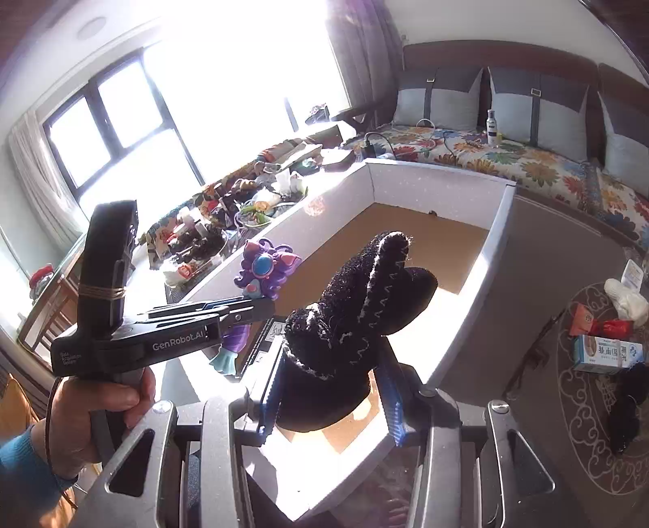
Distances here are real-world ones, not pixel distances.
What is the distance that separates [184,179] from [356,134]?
6.643 feet

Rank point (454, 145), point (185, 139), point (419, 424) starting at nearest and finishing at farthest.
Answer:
point (419, 424), point (454, 145), point (185, 139)

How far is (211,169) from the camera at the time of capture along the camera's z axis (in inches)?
99.10

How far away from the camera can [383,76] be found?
48.87 inches

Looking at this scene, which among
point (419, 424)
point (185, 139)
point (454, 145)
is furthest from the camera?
point (185, 139)

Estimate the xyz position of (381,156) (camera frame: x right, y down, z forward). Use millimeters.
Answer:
(196, -458, 844)

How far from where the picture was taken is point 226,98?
211.6 cm

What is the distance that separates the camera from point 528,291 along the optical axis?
272 millimetres

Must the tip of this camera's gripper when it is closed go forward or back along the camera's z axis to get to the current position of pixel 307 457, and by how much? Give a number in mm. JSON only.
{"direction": "forward", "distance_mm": 86}

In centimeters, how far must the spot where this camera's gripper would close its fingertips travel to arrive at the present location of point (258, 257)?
12.1

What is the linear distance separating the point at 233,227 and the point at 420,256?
0.657 m

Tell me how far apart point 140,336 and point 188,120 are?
2871mm

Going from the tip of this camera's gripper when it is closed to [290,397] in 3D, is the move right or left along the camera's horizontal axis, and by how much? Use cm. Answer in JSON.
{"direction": "left", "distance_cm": 2.0}

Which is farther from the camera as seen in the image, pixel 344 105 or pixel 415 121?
pixel 344 105

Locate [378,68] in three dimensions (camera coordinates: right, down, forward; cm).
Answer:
(32.8, -140.1, 120.6)

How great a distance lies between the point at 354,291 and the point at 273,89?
11.150 feet

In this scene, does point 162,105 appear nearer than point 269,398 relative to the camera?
No

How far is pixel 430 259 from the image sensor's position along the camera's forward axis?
363 millimetres

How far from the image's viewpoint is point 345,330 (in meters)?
0.113

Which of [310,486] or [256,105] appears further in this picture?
[256,105]

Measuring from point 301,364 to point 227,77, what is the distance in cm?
317.0

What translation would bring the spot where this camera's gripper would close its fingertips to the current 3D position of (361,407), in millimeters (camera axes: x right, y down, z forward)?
(33, 102, 113)

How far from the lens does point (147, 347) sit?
0.359 ft

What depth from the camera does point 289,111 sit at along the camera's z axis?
274.2cm

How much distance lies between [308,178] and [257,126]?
232.8cm

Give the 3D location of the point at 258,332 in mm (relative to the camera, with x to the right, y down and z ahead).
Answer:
(-92, 69, 313)

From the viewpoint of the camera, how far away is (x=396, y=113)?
1285 mm
